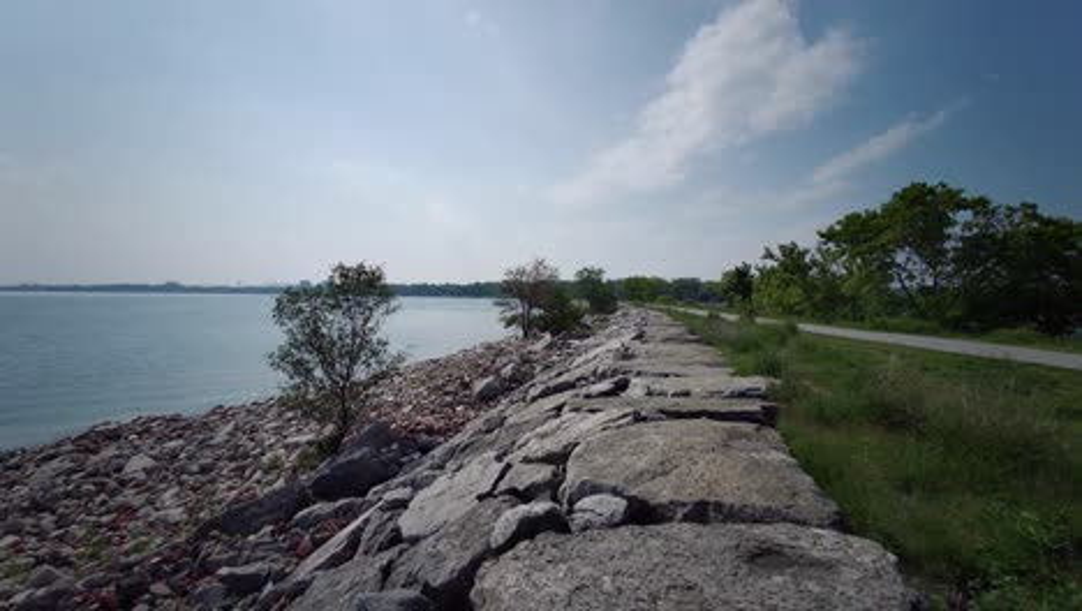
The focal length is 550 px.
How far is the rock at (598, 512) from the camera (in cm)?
292.8
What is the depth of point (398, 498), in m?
4.633
